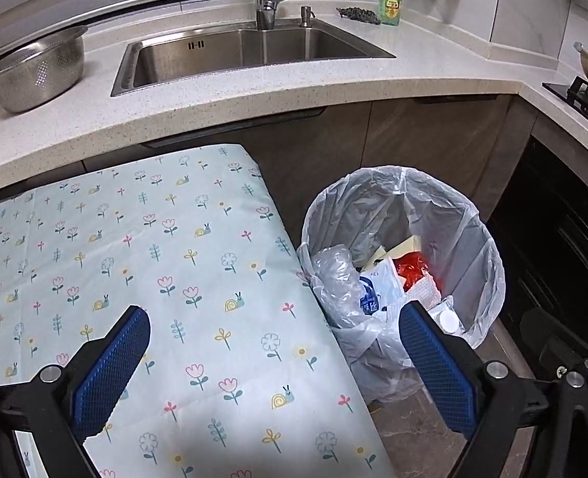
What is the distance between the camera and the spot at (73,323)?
The depth is 0.253 m.
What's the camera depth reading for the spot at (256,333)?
0.263 m, roughly.
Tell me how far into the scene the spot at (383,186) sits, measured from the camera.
Depth: 0.408 m.
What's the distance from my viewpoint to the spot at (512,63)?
0.717 m or so.
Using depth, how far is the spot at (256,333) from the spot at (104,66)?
Looks like 0.668 m.
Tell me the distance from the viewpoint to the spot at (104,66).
It's about 0.545 m away.
